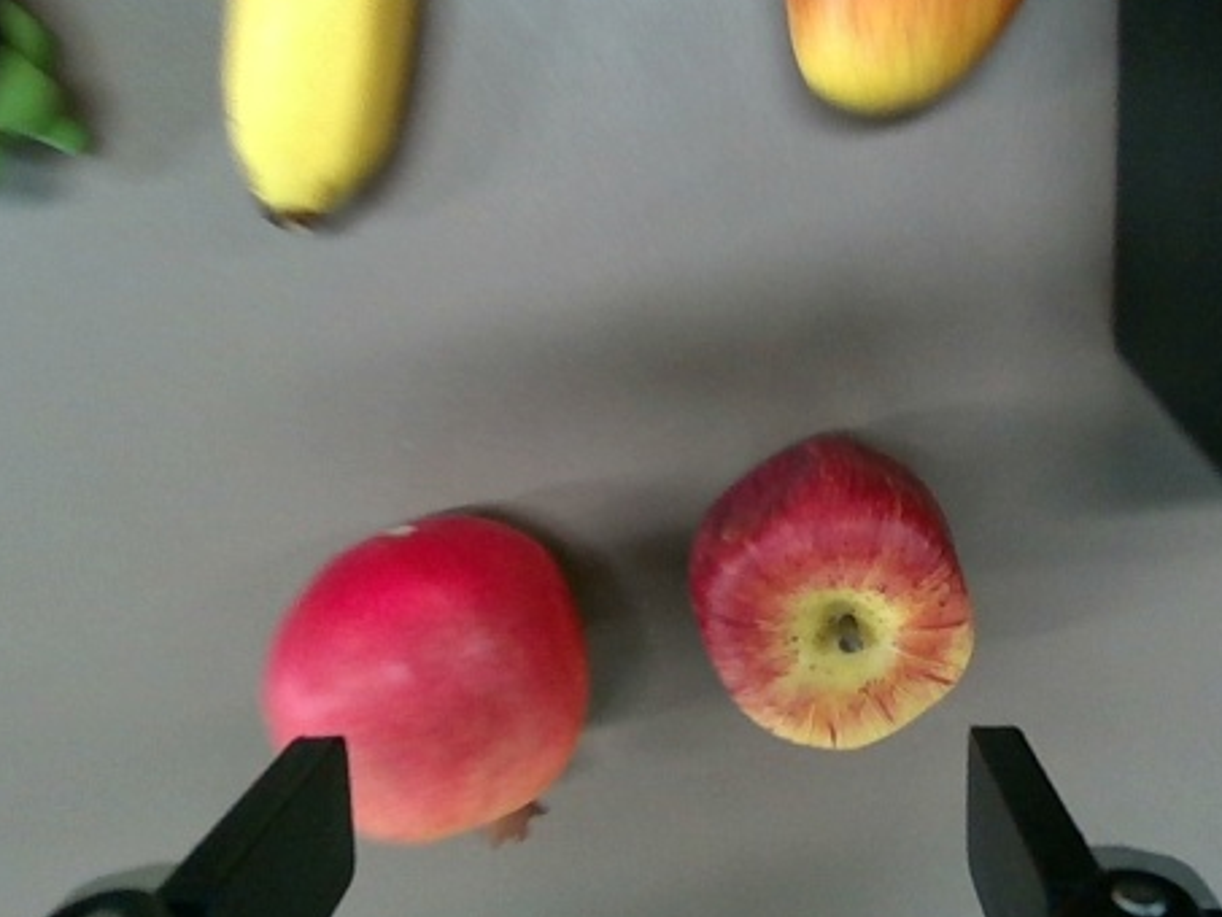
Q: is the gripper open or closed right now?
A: it's open, with the two black fingers spread wide apart.
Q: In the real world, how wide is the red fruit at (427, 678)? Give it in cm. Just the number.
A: 7.7
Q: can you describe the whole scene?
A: a gray surface holds a pinkish-red pomegranate and a red and yellow apple near the two black gripper fingers at the bottom. along the top edge there's part of a yellow banana, a red and yellow fruit that's cut off, and something green in the left corner. a dark, flat-sided object sits at the right edge.
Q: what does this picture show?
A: a few pieces of fruit, including a pomegranate, an apple and a banana, lying on a gray surface in front of a black gripper.
